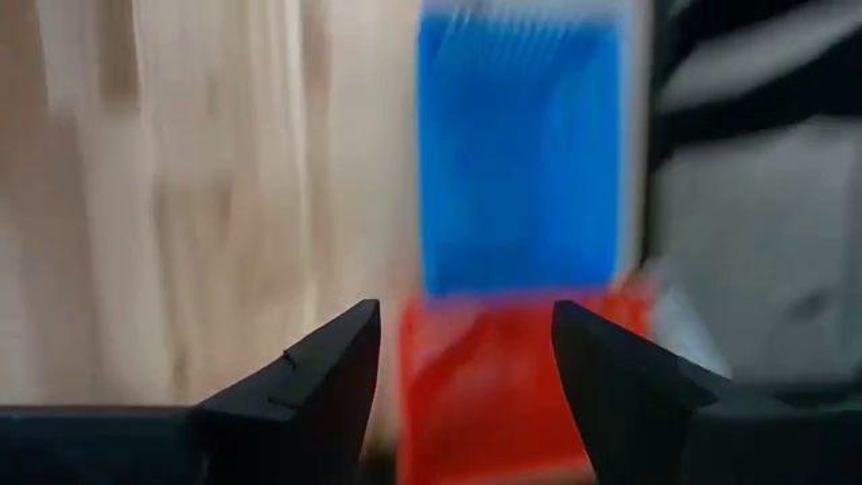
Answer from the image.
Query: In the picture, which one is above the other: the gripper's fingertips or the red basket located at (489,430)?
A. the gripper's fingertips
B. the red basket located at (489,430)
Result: A
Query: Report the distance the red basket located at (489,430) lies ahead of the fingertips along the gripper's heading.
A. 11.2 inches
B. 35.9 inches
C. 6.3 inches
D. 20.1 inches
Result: C
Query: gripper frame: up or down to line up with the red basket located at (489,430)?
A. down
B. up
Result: A
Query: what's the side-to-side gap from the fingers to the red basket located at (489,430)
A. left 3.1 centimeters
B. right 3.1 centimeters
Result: B
